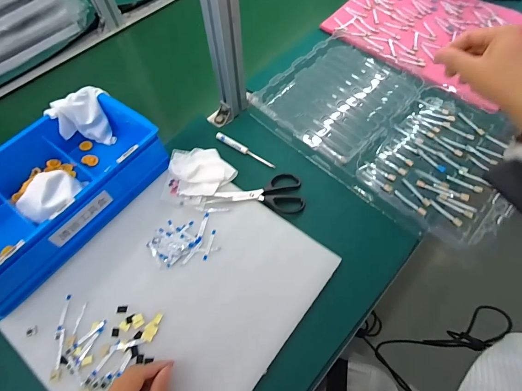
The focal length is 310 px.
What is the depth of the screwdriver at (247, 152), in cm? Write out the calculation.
Edge pixels: (216, 134), (275, 167)
Real size across the view: about 12.7 cm
Apparent size = sqrt((275 - 216)^2 + (167 - 134)^2) = 68 px
Distance from the camera = focal length * real size / apparent size = 310 * 12.7 / 68 = 57.9 cm
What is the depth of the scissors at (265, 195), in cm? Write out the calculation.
Edge pixels: (205, 201), (305, 201)
Real size across the view: about 17.3 cm
Apparent size = 305 - 205 = 100 px
Distance from the camera = focal length * real size / apparent size = 310 * 17.3 / 100 = 53.6 cm
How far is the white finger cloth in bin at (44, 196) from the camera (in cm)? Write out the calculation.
Edge pixels: (65, 171), (29, 219)
Real size across the view: about 9.9 cm
Apparent size = sqrt((65 - 29)^2 + (219 - 171)^2) = 60 px
Distance from the camera = focal length * real size / apparent size = 310 * 9.9 / 60 = 51.1 cm
